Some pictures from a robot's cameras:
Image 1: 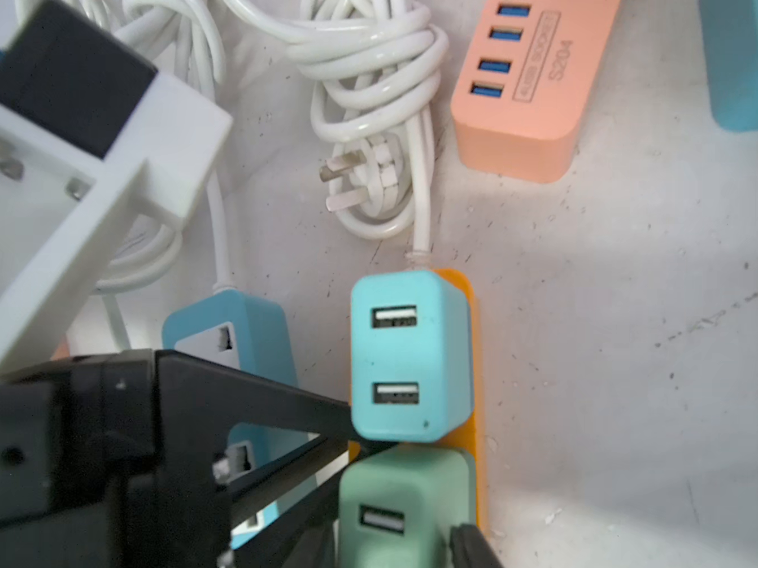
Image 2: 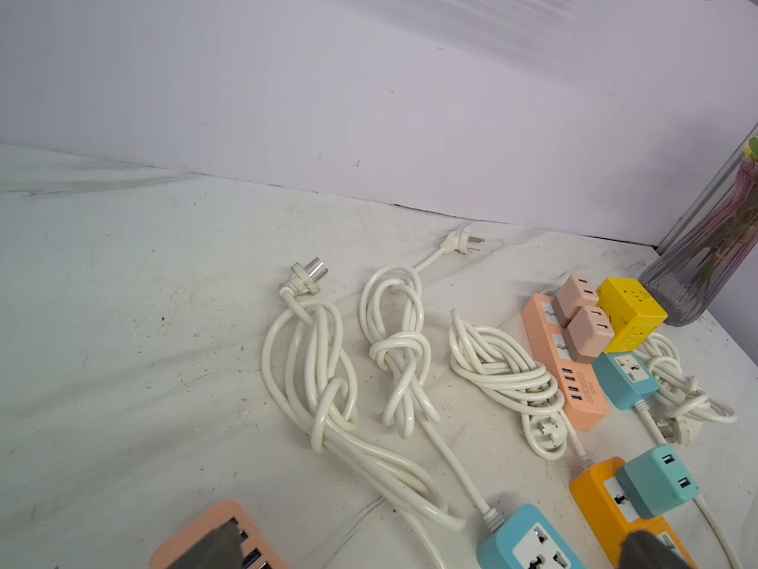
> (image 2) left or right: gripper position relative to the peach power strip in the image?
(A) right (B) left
(B) left
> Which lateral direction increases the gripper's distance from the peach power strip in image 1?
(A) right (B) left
(B) left
